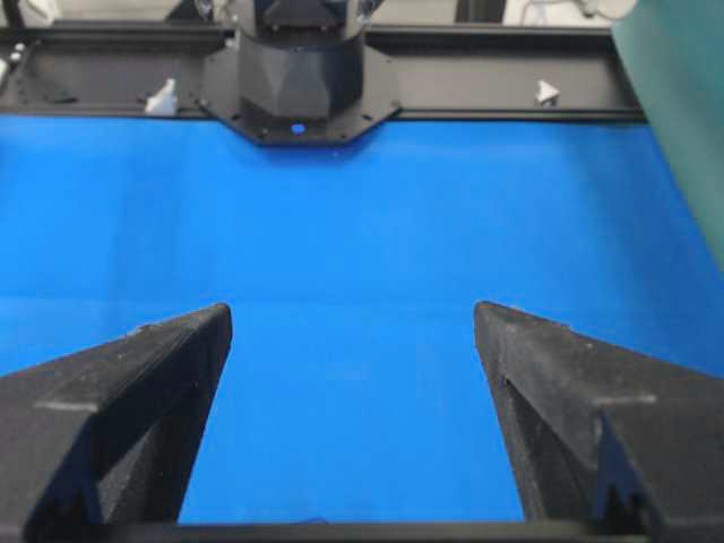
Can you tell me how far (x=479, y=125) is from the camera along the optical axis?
732mm

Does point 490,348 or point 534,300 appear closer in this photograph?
point 490,348

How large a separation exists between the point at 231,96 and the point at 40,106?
0.19m

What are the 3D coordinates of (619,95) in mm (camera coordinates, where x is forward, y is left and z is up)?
(781, -278, 198)

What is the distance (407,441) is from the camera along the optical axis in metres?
0.49

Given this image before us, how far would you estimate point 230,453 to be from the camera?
0.48 m

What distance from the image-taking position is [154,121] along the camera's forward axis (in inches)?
28.10

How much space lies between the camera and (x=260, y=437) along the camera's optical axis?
0.49 metres

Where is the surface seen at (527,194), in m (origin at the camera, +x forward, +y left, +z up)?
(0.667, -0.154, 0.079)

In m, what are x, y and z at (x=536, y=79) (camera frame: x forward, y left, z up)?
(0.795, -0.193, 0.218)

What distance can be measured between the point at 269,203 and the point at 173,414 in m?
0.53

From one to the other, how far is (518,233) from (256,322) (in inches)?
9.42

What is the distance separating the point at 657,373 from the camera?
104 millimetres

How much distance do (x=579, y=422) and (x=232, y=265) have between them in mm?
514

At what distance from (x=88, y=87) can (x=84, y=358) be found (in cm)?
72.2

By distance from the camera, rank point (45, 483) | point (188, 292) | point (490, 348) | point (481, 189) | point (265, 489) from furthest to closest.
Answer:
point (481, 189), point (188, 292), point (265, 489), point (490, 348), point (45, 483)

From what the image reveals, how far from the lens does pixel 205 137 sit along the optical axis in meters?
0.70

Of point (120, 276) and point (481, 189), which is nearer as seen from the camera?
point (120, 276)

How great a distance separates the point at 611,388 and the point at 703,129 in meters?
0.65

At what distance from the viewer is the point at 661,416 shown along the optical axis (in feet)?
0.29

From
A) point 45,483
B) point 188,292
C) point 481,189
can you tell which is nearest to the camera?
point 45,483

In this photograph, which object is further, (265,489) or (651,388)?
(265,489)

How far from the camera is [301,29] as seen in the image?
0.68 metres
